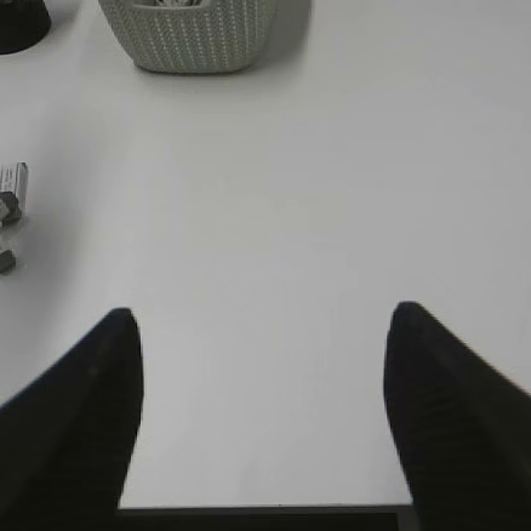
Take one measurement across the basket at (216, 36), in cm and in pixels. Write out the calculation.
True size ~ 14.0 cm
Opposite edges: (106, 16), (273, 16)
Size in the image = 273 - 106 = 167 px
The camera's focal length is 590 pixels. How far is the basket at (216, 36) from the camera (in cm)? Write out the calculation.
Depth = focal length * true size / size in the image = 590 * 14.0 / 167 = 49.5 cm
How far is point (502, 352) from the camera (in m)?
0.350
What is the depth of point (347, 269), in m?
0.392
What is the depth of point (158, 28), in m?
0.486
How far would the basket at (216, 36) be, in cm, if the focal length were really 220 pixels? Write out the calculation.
Depth = focal length * true size / size in the image = 220 * 14.0 / 167 = 18.4 cm
